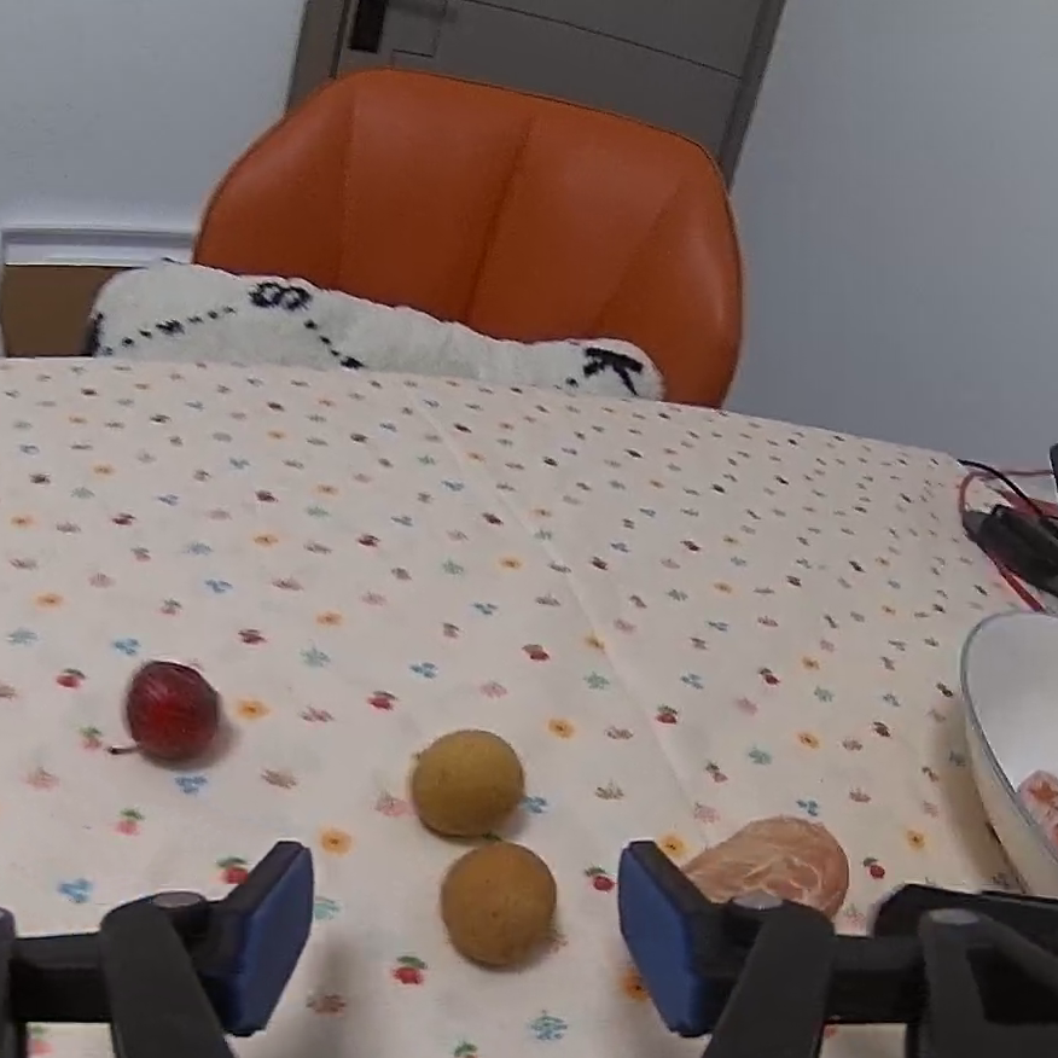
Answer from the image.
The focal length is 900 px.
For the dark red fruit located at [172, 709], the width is 0.025 metres.
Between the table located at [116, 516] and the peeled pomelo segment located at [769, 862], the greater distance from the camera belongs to the table.
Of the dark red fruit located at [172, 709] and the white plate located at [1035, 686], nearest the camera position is the dark red fruit.
